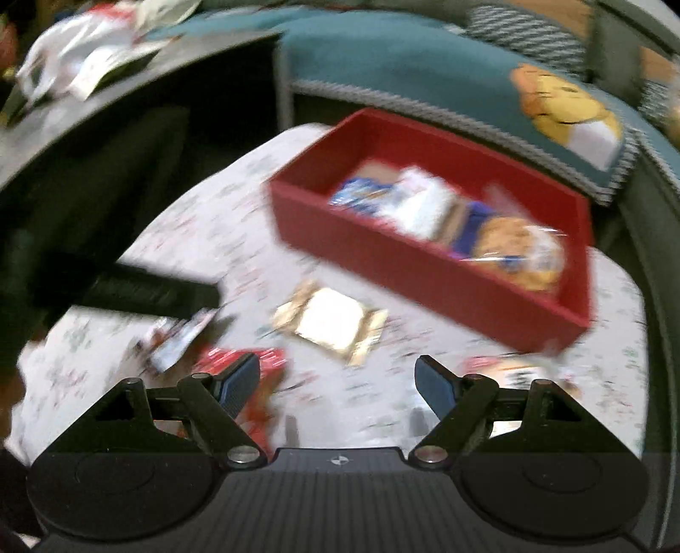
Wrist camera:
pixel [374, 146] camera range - 0.369 metres
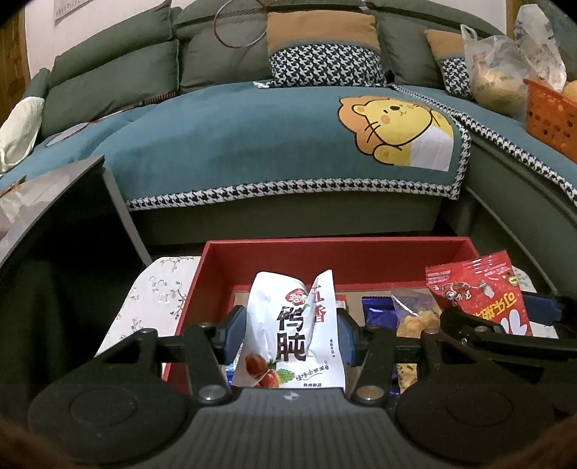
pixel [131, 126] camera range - 0.467 metres
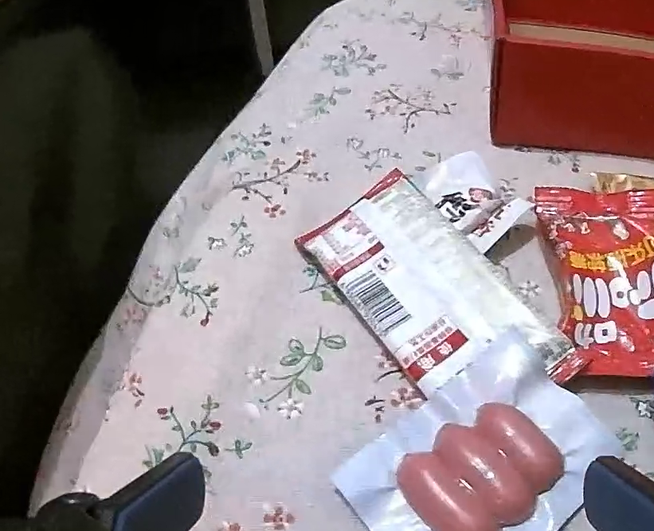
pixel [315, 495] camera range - 0.205 metres
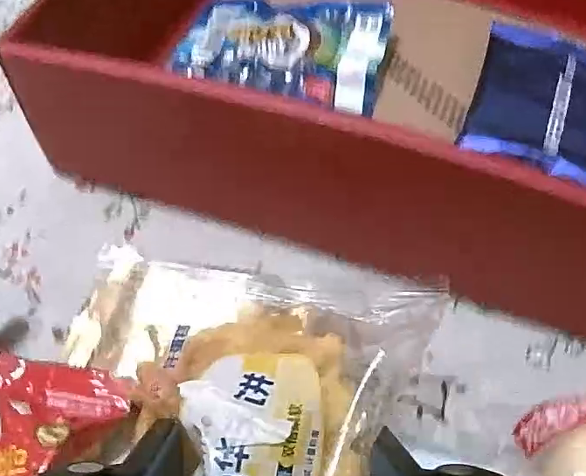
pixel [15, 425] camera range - 0.180 metres
